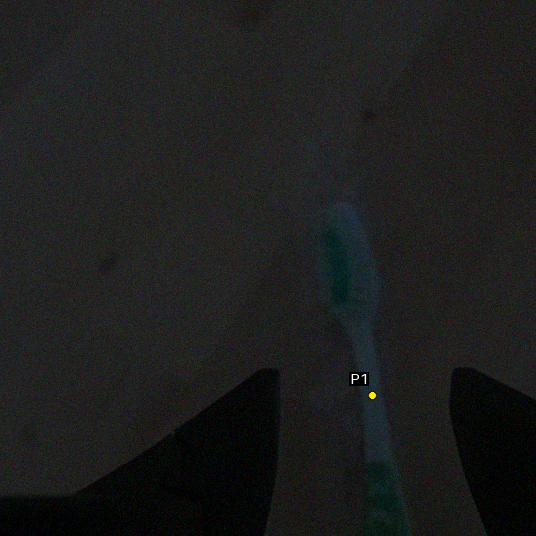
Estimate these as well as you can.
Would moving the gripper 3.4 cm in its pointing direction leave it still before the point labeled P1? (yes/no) no
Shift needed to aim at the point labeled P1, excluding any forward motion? right by 0.4 cm and down by 1.4 cm
